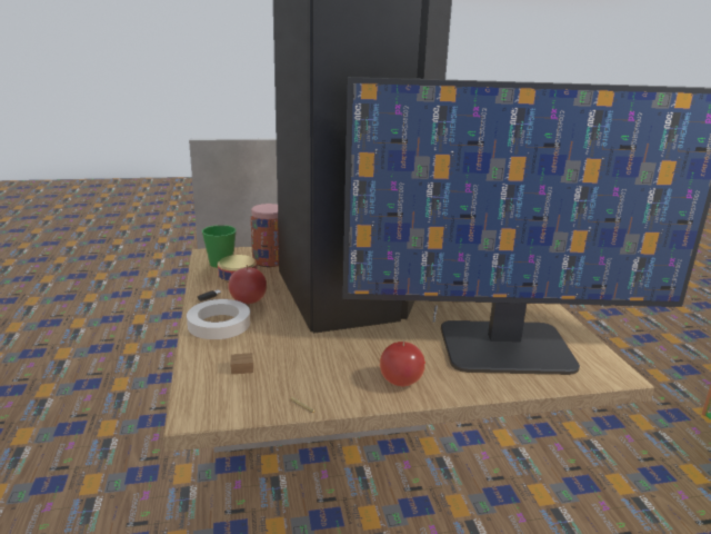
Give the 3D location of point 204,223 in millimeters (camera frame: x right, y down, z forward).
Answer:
(-453, -132, 1774)

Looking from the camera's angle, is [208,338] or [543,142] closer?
[543,142]

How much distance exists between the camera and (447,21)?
3.760 feet

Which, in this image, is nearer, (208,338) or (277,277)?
(208,338)

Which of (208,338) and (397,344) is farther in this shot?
(208,338)

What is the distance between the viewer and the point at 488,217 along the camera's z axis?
960 millimetres

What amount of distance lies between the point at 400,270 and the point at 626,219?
14.83 inches

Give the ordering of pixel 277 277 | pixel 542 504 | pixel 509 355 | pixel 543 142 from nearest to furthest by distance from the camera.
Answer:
1. pixel 543 142
2. pixel 509 355
3. pixel 277 277
4. pixel 542 504

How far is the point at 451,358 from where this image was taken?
1.00 m

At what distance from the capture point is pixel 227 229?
1.38m

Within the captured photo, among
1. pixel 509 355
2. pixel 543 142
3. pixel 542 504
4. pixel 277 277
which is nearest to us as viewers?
pixel 543 142

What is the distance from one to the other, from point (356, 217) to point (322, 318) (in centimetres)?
22.4

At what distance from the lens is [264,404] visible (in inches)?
34.90

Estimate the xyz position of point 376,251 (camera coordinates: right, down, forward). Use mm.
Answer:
(34, -25, 983)

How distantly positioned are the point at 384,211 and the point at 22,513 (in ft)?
5.33

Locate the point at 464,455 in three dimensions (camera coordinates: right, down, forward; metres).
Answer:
(0.394, 0.678, 2.124)

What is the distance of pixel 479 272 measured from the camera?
1.00 m

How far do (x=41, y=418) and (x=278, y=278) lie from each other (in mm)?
1492

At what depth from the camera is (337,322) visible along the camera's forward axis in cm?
109.6

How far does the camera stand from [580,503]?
6.322 feet

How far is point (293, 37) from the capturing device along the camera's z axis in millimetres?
995

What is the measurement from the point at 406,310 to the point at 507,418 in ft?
4.56

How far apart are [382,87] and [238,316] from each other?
0.49 metres
